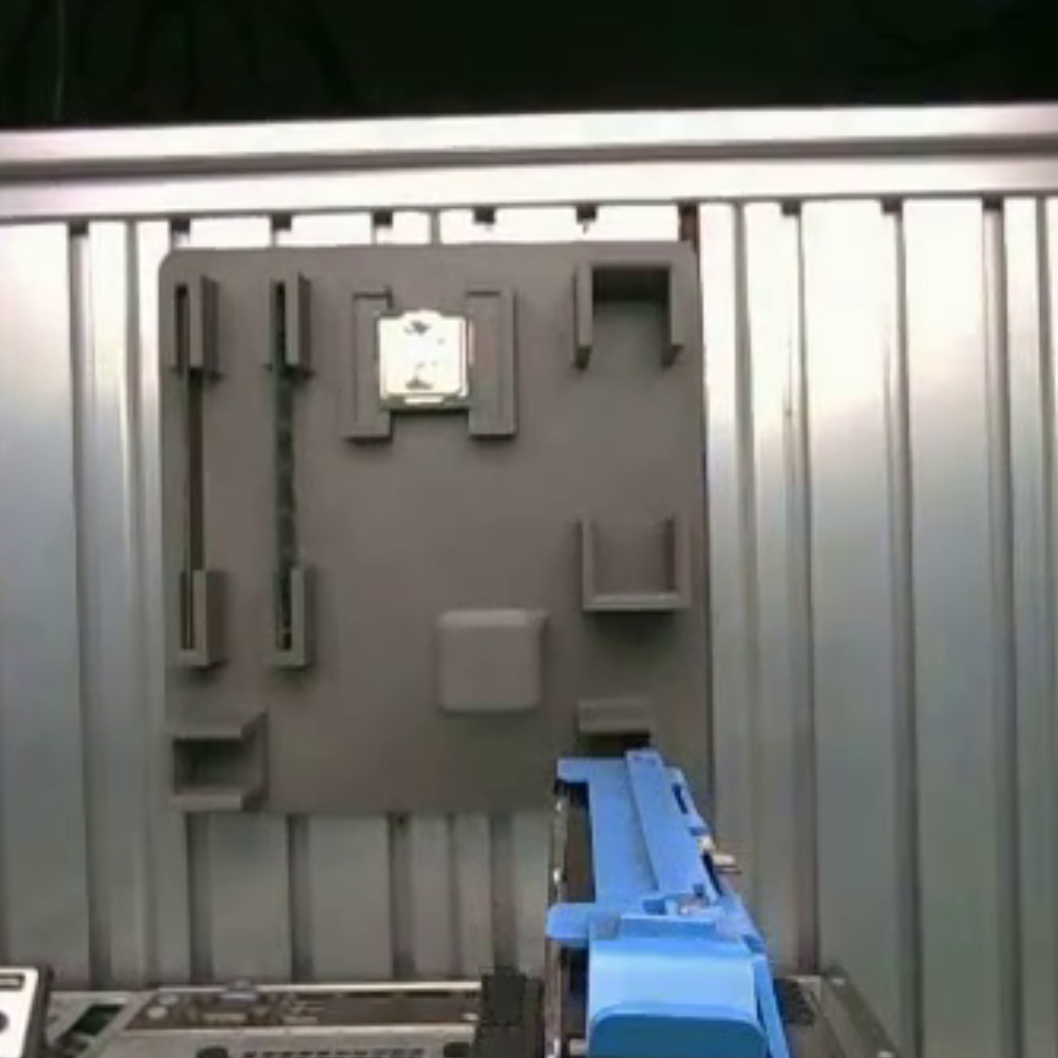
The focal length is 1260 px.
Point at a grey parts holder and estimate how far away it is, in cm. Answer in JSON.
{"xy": [432, 454], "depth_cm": 47.9}
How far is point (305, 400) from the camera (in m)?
0.478
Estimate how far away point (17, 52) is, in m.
1.332
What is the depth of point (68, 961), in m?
0.490
